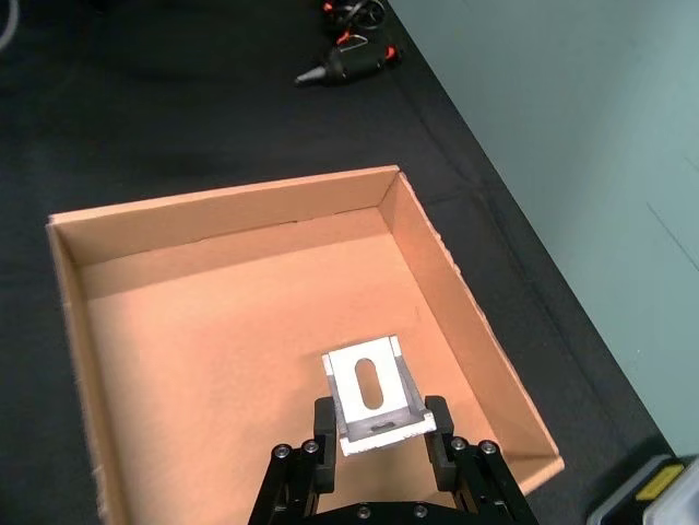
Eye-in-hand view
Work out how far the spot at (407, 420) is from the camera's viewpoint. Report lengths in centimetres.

14.8 centimetres

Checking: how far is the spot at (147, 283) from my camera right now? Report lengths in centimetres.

23.7 centimetres

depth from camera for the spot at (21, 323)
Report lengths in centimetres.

20.9 centimetres

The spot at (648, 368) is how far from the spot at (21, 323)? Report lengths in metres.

0.680 metres

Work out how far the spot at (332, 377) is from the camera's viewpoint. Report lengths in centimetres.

16.1 centimetres

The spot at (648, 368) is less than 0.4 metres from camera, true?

No

